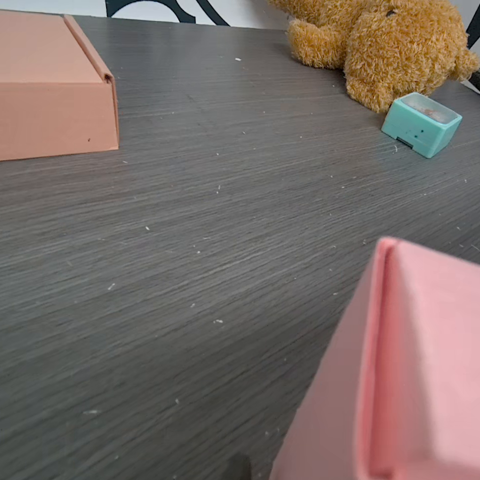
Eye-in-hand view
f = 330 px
Input: If one sentence says the teddy bear is not left of centre and another says the teddy bear is not right of centre, which sentence is correct, the first or the second?
Output: the first
Input: If the gripper shifted slightly right, as seen from its camera, would its distance to the teddy bear become larger or smaller?
Output: smaller
